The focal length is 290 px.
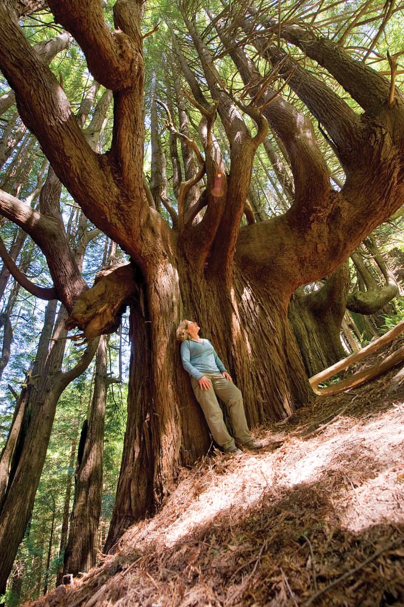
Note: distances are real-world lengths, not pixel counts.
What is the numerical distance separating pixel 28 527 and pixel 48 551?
6.23 m

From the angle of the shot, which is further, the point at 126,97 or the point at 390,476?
the point at 126,97

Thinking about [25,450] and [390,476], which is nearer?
[390,476]

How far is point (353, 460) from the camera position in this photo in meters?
1.74

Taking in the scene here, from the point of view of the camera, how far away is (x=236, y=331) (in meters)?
3.98

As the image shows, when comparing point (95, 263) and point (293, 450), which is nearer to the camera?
point (293, 450)

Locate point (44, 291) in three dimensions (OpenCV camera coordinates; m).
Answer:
(-2.29, -0.17, 4.24)

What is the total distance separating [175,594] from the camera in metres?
1.30

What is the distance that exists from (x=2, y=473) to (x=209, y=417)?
5.70 m

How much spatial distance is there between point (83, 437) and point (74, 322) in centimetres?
469

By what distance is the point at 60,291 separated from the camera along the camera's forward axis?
157 inches

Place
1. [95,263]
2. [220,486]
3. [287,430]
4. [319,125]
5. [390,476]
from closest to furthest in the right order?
[390,476] < [220,486] < [287,430] < [319,125] < [95,263]

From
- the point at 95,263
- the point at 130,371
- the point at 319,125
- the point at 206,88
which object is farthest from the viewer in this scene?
the point at 95,263

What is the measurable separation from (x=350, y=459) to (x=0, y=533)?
6581 mm

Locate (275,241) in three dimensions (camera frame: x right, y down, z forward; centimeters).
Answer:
(117, -98, 466)

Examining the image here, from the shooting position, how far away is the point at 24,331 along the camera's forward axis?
16.0 meters

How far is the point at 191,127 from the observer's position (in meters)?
9.66

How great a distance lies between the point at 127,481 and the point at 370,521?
96.0 inches

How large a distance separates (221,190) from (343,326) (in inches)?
334

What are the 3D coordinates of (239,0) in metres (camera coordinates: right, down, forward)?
(0.71, -5.74, 5.53)

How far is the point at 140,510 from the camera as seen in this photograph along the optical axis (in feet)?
8.96

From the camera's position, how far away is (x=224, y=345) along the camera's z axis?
3.91m

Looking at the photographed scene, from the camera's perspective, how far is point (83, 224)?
8.92 meters
